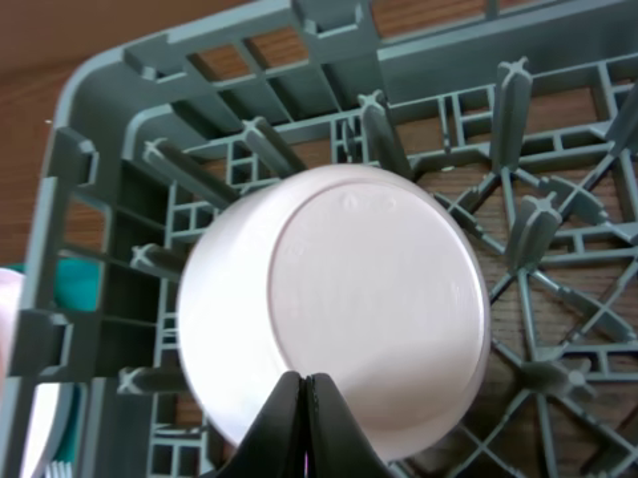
[request] What depth does the camera see the surface at (174, 272) at in cm?
[reply] 19.8 cm or so.
[request] Tell me the distance between the camera and the surface at (597, 365). (in cm)
[reply] 19.0 cm or so.
[request] Work out how far the surface at (519, 181) is from the surface at (493, 156). (in cm)
[reply] Approximately 2.2 cm.
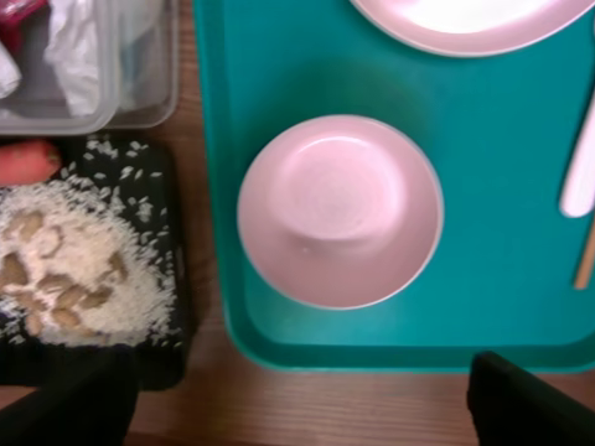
[request] What depth does the camera see the surface at (397, 32) at in cm?
[reply] 22.7 cm or so.
[request] Tell me the distance between the camera and the surface at (267, 41). (in cm)
[reply] 25.5 cm or so.
[request] Work out how far the surface at (236, 347) is from the surface at (164, 128). (in cm)
[reply] Approximately 16.9 cm.
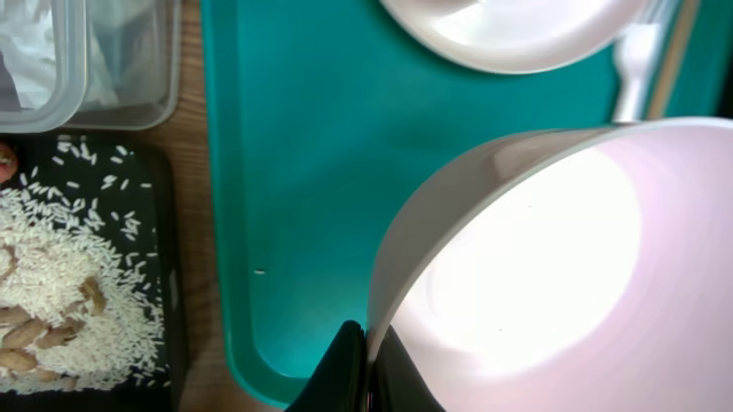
[request] What depth does the camera see the surface at (614, 304) at in cm?
[reply] 13.2 cm or so.
[request] Tell me the distance between the camera and the surface at (474, 145). (in cm)
[reply] 23.4 cm or so.
[request] Work out how far the surface at (469, 185) is from the surface at (537, 68). (in cm)
[reply] Approximately 16.7 cm.
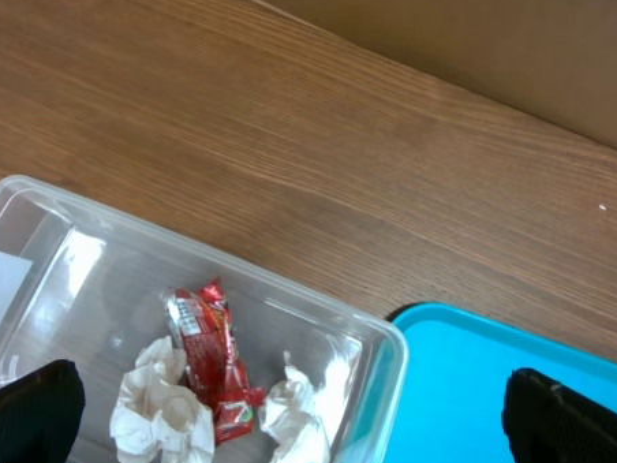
[request] What depth does the camera see the surface at (427, 119) at in cm?
[reply] 45.3 cm or so.
[request] Tell me the distance between the camera and the surface at (373, 288). (in cm)
[reply] 40.8 cm or so.
[request] Work out how far the surface at (373, 288) is from the surface at (37, 165). (in cm)
[reply] Approximately 34.7 cm.
